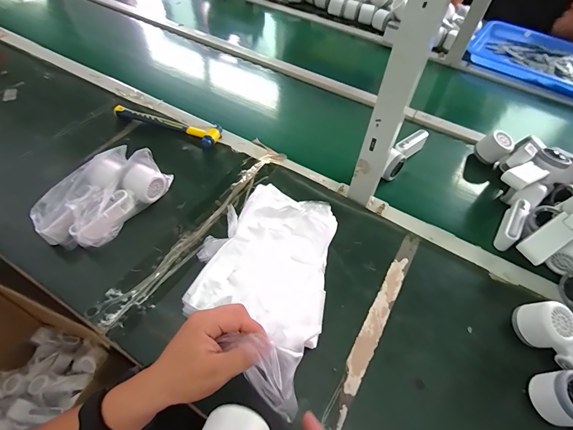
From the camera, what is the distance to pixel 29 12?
67.33 inches

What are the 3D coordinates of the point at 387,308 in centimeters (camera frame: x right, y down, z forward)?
(15.1, 14.0, 49.3)

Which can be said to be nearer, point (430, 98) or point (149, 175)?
point (149, 175)

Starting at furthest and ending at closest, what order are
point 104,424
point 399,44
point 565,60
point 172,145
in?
point 565,60 > point 172,145 > point 399,44 > point 104,424

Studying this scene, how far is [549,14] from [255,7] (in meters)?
1.150

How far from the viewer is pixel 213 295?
0.440m

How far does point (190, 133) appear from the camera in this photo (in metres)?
0.693

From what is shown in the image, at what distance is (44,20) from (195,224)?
193.9cm

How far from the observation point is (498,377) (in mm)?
446

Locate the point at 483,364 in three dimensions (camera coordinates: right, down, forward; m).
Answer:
(0.272, 0.207, 0.453)

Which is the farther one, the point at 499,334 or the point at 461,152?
the point at 461,152

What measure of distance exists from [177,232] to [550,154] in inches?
27.57

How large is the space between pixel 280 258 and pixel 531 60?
1.082m

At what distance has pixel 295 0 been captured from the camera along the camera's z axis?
1.196 meters

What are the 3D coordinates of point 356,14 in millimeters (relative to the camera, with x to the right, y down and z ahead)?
(236, -673, 1104)

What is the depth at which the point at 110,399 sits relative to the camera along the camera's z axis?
1.021 feet

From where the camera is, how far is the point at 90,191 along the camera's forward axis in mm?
539

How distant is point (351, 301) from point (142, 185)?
390mm

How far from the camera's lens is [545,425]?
410 millimetres

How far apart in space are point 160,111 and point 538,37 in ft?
4.001

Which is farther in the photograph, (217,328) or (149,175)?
(149,175)

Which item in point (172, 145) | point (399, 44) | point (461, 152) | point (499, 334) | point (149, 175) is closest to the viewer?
point (399, 44)

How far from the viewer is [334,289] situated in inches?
19.65
